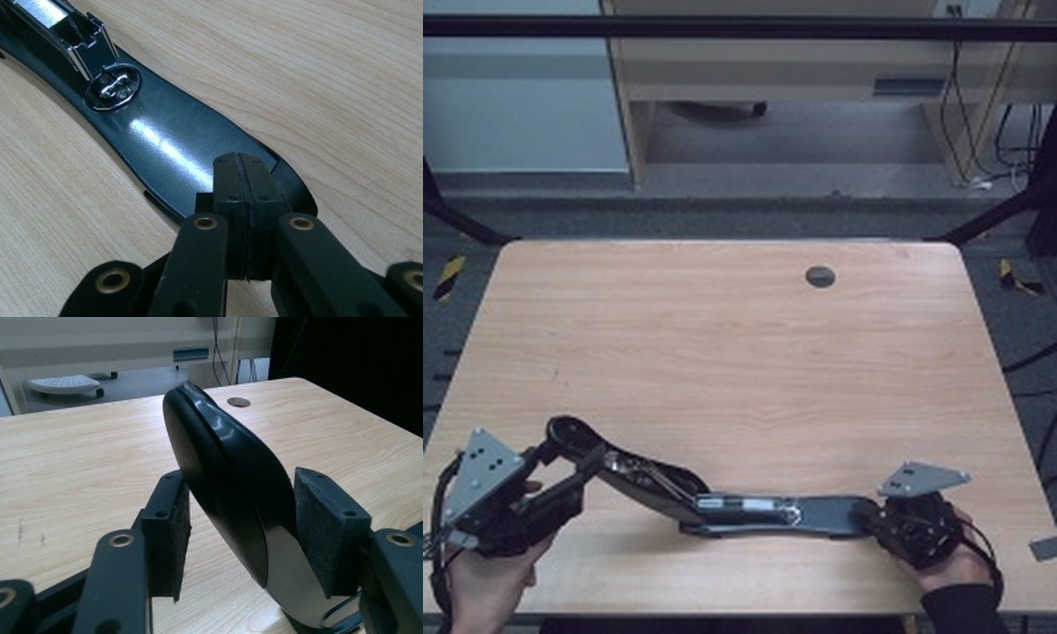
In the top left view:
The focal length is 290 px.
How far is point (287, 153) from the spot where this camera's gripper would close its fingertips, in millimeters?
36

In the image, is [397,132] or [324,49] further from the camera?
[324,49]

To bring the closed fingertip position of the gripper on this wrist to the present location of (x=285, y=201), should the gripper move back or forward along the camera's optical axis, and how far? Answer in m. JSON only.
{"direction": "back", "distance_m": 0.036}

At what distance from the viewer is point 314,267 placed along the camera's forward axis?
0.05m

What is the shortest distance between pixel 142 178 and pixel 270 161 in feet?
0.18

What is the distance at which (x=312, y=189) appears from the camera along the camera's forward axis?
0.13m

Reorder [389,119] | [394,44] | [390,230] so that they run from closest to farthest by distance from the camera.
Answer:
[390,230] → [389,119] → [394,44]

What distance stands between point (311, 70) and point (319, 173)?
60mm

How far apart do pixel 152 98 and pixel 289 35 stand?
0.299 feet

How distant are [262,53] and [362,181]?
0.09m

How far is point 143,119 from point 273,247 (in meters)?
0.09

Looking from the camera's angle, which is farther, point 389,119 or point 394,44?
point 394,44

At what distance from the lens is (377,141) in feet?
0.45

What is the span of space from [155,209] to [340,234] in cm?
7.9

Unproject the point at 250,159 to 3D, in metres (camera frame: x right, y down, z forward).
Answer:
(0.013, 0.000, 0.095)

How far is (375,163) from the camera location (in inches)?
5.16

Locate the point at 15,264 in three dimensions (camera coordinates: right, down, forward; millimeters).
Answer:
(-83, 45, 121)

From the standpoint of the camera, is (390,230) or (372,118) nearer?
(390,230)

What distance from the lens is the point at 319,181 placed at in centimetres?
12.9

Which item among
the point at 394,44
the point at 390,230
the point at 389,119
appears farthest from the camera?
the point at 394,44

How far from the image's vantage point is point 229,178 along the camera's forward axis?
8.3 cm

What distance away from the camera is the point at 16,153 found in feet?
0.47

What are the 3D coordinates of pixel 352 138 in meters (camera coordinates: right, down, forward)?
(0.068, -0.010, 0.137)

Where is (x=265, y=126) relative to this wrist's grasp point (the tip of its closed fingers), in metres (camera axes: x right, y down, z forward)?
(0.017, -0.022, 0.030)

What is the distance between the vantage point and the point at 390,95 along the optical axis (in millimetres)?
146

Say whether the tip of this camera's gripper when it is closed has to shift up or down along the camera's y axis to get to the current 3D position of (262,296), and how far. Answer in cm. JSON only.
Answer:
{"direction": "down", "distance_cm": 4.7}

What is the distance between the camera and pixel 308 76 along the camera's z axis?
154 millimetres
